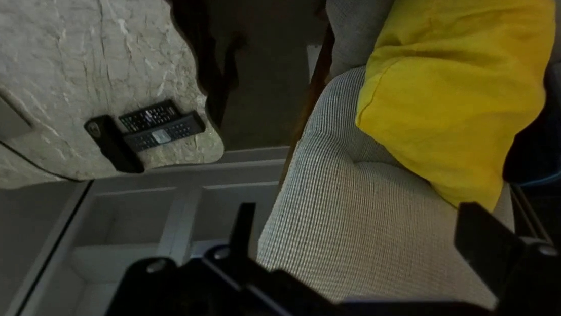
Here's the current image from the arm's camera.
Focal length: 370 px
The surface at (x=340, y=149) and the pillow at pixel (x=459, y=94) sit about 18 centimeters from each other.
Of the surface at (x=173, y=45) and the surface at (x=431, y=107), the one farther from the camera is the surface at (x=173, y=45).
Seen from the camera, the surface at (x=267, y=205) lies further off than the pillow at pixel (x=459, y=94) by about 97 centimeters.
Of the pair the surface at (x=340, y=149) and the surface at (x=182, y=222), the one farther out is the surface at (x=182, y=222).
The depth of the surface at (x=349, y=218) is 52 centimeters.
